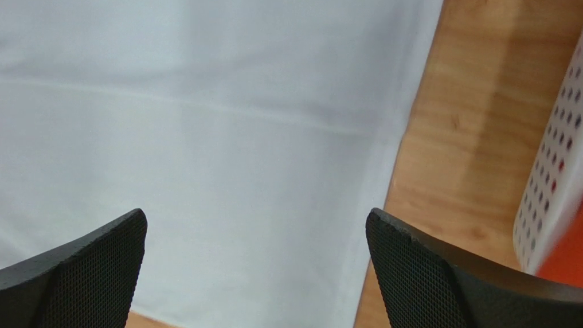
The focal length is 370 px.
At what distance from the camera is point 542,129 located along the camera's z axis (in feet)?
0.82

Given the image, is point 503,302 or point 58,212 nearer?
point 503,302

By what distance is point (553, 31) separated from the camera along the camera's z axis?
0.769ft

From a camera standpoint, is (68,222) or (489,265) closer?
(489,265)

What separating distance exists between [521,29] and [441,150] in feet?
0.28

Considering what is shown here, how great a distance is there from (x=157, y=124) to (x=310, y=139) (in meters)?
0.12

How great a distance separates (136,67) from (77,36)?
0.187 ft

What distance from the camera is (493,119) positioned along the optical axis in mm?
252

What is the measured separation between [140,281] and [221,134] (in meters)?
0.17

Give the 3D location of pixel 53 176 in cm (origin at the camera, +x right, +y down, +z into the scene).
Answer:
(-22.0, 1.1, 32.2)

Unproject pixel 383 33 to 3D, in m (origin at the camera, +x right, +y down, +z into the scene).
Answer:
(0.060, -0.086, 0.249)

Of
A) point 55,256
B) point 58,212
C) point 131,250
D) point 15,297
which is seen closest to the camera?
point 15,297

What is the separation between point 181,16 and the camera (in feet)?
0.87

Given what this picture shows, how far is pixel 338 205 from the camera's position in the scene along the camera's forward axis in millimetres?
286

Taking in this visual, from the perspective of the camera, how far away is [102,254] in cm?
10.1

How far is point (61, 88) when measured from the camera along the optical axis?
0.30m

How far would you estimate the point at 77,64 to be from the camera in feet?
0.95

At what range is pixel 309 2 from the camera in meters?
0.25

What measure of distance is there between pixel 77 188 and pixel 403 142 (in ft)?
0.92

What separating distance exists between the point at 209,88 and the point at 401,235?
0.671 ft

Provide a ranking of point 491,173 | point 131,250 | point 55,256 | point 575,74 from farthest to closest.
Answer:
point 491,173
point 575,74
point 131,250
point 55,256

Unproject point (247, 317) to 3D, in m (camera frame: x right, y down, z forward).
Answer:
(-0.040, 0.138, 0.328)

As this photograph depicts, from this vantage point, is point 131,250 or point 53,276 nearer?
point 53,276
